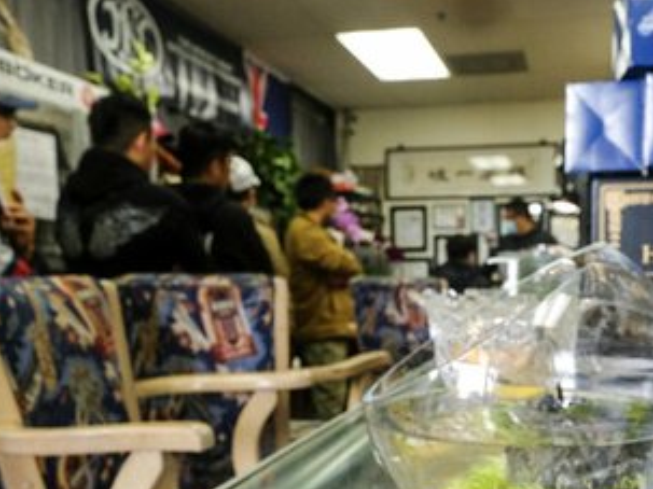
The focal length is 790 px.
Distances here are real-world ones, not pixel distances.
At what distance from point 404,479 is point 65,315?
930 mm

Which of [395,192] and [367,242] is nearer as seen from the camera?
[367,242]

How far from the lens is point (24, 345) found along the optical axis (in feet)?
4.10

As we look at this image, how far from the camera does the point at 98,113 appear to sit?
2402 mm

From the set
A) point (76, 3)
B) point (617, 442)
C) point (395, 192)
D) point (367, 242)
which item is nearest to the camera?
point (617, 442)

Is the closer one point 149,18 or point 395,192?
point 149,18

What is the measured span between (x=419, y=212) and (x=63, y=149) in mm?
5416

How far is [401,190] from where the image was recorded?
8.47m

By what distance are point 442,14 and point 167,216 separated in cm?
360

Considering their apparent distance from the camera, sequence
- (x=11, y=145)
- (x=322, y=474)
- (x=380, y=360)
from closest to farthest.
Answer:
(x=322, y=474), (x=380, y=360), (x=11, y=145)

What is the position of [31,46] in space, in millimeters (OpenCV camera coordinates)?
(-1342, -889, 4138)

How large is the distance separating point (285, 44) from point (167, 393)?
4.74 metres

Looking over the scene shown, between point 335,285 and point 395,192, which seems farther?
point 395,192

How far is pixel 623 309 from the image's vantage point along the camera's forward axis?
690mm

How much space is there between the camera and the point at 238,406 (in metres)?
1.78

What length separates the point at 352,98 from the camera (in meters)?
7.84

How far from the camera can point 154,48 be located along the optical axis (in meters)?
5.07

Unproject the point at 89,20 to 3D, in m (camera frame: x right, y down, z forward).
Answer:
(-1.18, -1.12, 4.53)

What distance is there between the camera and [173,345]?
1817 mm

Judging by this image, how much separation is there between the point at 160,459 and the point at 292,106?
6.29 meters

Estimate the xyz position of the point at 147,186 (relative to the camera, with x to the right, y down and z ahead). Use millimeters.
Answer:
(-474, -143, 2318)

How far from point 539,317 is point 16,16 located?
3.83m

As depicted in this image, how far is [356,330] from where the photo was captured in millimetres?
3163
